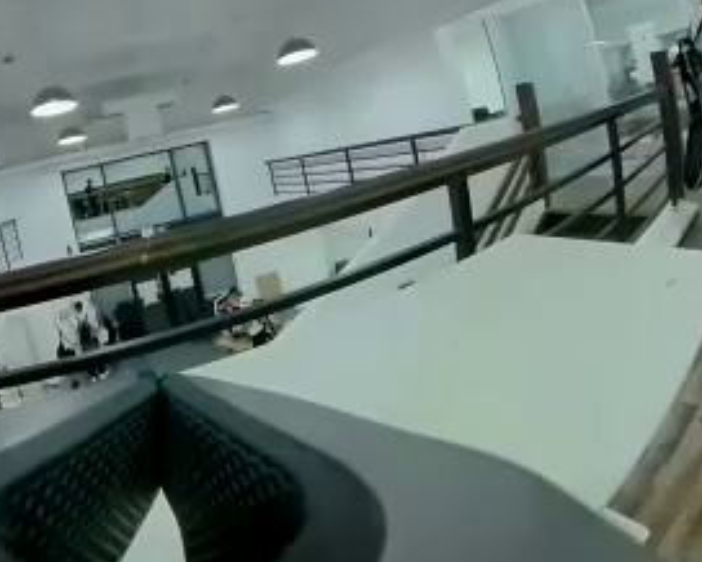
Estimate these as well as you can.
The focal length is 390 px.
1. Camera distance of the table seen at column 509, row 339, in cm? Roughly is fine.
~75 centimeters
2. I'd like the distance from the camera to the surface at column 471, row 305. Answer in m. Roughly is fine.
~0.90 meters
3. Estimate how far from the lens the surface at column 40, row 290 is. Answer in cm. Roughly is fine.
~63 centimeters
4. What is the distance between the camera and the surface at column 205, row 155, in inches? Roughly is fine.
~257 inches
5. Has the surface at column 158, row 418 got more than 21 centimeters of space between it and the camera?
No
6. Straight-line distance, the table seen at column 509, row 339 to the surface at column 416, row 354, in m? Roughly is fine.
~0.17 meters
